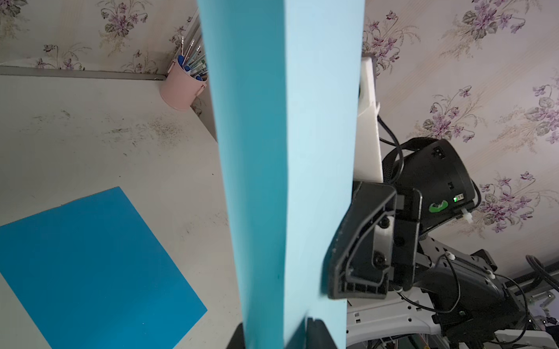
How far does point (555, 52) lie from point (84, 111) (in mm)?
979

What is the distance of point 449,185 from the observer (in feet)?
0.73

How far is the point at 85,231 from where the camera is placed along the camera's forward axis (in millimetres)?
461

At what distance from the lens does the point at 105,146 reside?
582 millimetres

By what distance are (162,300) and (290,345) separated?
480mm

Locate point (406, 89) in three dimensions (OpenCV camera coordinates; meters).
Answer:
(0.309, -0.193, 0.647)

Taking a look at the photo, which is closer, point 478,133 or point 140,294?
point 140,294

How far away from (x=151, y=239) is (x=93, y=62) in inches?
18.75

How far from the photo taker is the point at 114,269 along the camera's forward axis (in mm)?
458

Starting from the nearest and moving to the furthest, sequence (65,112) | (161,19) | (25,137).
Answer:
1. (25,137)
2. (65,112)
3. (161,19)

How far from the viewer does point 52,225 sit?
0.43 meters

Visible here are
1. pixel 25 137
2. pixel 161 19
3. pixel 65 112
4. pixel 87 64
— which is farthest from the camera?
pixel 161 19

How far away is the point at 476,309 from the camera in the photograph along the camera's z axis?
0.35 meters

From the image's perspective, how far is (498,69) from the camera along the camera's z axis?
56.2 cm

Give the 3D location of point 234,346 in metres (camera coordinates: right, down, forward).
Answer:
(-0.013, 0.049, 0.078)

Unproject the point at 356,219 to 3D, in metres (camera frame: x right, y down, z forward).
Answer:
(0.041, 0.023, 0.142)

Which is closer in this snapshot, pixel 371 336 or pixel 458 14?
pixel 371 336

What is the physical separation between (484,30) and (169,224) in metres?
0.77

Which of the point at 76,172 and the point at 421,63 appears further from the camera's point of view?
the point at 421,63

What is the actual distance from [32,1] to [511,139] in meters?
1.01

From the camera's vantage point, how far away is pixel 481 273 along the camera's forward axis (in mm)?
331

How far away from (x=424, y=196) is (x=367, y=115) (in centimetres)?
10.5

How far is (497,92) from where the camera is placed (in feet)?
1.87
